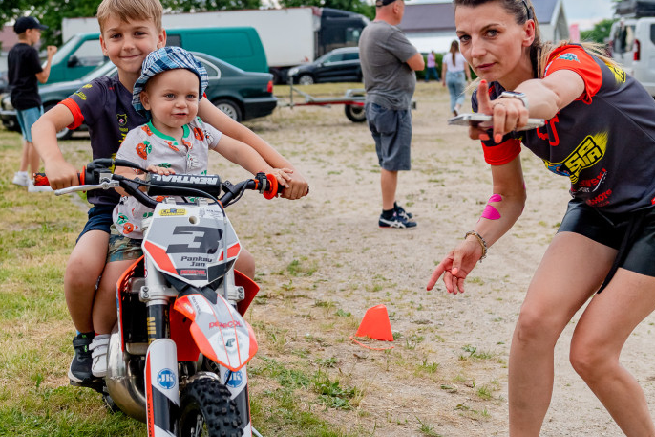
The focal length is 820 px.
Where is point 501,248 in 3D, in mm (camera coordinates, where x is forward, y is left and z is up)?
(7670, -1589, -272)

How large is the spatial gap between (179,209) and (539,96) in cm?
124

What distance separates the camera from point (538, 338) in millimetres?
3126

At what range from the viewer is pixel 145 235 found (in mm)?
2849

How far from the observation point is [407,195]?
1015 cm

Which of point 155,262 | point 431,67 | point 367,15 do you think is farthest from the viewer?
point 367,15

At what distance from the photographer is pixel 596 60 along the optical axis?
2.98 meters

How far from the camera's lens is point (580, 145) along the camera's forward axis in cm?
299

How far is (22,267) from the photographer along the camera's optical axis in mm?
6470

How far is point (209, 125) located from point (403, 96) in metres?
4.89

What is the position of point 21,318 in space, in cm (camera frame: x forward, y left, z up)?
(520, 198, -65)

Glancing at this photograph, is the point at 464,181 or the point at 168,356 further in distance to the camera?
the point at 464,181

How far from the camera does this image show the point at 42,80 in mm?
10445

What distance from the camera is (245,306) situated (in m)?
3.21

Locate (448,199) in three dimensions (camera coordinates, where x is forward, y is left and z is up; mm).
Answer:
(9892, -1425, 225)

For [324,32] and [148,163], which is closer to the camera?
[148,163]

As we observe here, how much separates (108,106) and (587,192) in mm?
1964

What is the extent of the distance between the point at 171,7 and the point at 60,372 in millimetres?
65682

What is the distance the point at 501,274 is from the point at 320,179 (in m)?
5.21

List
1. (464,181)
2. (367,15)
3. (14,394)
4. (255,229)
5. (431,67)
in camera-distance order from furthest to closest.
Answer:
1. (367,15)
2. (431,67)
3. (464,181)
4. (255,229)
5. (14,394)

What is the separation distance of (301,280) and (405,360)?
182cm

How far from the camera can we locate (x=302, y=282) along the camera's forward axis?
6465 mm

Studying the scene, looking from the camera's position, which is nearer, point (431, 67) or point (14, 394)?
point (14, 394)
